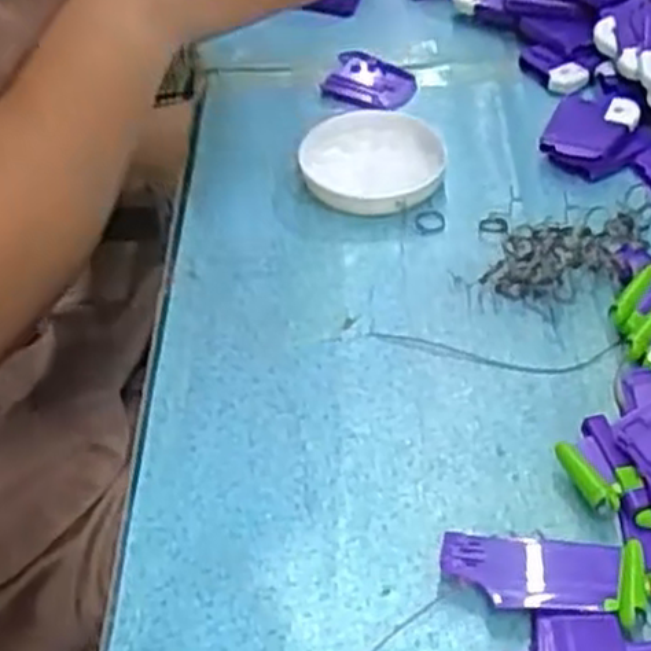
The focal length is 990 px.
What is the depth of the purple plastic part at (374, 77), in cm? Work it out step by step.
Edge pixels: (329, 70), (409, 103)
Real size ≈ 6.2 cm
Size in the image = √((409 - 329)² + (103 - 70)²) = 87 px
Depth = focal length · real size / size in the image = 990 · 6.2 / 87 = 70.6 cm
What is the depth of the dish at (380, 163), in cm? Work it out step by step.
Edge pixels: (296, 162), (446, 162)
Real size ≈ 9.7 cm
Size in the image = 446 - 296 = 150 px
Depth = focal length · real size / size in the image = 990 · 9.7 / 150 = 64.0 cm
